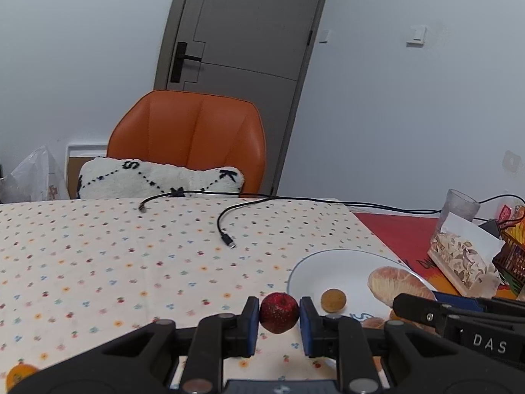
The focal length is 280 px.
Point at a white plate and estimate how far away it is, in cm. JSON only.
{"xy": [345, 266], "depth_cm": 34.6}
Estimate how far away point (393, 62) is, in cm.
97.8
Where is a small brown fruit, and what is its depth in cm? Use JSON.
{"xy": [333, 300], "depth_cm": 28.6}
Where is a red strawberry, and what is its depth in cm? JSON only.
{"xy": [279, 312], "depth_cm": 14.1}
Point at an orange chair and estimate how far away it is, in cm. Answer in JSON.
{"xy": [189, 142], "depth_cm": 80.0}
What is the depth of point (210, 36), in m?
1.253
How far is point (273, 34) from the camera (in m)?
1.378
